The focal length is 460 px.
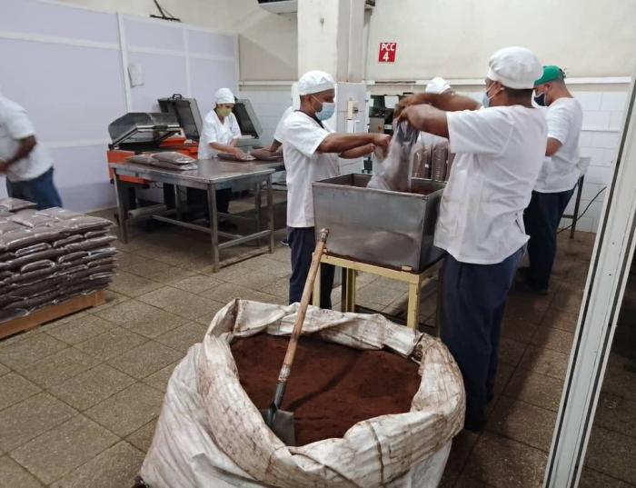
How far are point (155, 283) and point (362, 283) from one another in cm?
158

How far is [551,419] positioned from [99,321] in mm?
2559

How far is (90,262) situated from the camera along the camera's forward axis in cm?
294

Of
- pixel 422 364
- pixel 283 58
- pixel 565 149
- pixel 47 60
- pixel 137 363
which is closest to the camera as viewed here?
pixel 422 364

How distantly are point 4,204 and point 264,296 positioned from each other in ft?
6.12

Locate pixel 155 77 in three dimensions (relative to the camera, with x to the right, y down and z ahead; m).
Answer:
(-2.05, -2.10, 5.80)

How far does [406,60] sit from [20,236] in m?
4.53

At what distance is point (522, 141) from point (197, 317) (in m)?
2.16

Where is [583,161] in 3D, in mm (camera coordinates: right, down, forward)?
(2301, -716, 3980)

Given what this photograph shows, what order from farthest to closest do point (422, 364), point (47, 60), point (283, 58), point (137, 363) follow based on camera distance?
point (283, 58) → point (47, 60) → point (137, 363) → point (422, 364)

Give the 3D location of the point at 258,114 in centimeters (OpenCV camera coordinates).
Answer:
(-90, -195, 693)

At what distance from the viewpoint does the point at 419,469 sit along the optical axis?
1.30 meters

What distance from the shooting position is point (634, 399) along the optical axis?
186 centimetres

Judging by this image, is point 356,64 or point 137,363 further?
point 356,64

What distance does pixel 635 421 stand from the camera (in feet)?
6.28

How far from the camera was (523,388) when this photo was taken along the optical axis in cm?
228

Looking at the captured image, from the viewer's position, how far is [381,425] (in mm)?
1188

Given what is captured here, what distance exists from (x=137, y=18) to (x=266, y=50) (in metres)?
1.85

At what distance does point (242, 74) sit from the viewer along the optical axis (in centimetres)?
697

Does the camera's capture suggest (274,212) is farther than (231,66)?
No

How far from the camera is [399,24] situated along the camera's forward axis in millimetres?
5461

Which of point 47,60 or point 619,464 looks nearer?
point 619,464

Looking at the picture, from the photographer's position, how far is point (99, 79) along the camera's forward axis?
5242mm
